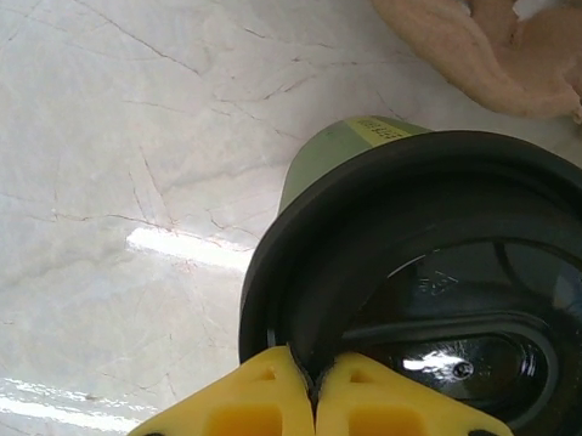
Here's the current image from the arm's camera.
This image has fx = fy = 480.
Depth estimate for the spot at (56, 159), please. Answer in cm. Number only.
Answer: 19
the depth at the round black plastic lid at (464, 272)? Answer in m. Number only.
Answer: 0.09
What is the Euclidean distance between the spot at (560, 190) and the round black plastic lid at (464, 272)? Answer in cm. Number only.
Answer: 3
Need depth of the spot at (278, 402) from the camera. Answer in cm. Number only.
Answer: 7
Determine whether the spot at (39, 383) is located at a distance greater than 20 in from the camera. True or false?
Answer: false
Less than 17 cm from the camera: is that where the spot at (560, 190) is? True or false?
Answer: true
